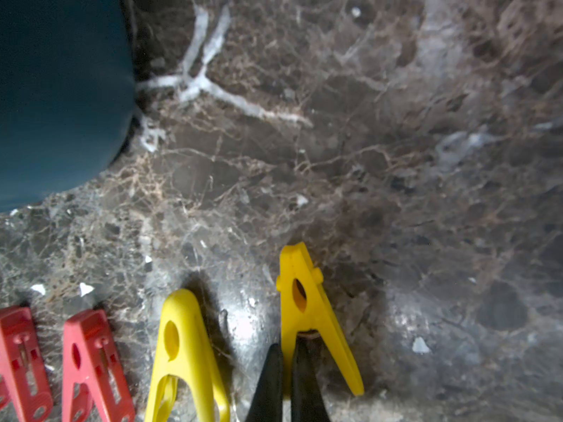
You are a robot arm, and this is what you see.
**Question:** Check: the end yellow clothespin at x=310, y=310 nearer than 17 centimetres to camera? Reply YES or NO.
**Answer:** YES

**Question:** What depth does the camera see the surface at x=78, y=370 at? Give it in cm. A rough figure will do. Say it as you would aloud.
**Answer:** eleven centimetres

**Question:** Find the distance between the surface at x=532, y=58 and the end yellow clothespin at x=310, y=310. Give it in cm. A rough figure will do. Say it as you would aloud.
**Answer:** ten centimetres

